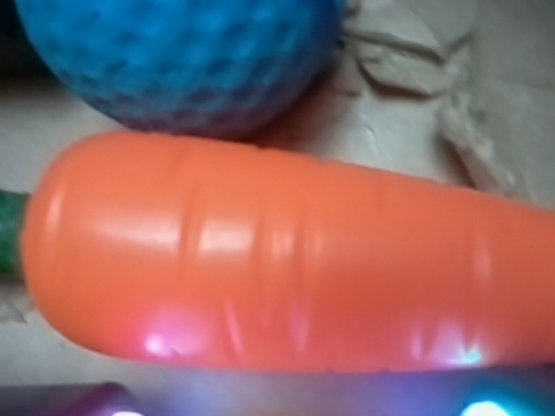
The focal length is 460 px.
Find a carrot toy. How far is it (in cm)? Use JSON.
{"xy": [175, 251], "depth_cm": 5.5}
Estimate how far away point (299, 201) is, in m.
0.06
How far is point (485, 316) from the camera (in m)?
0.06
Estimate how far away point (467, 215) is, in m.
0.06
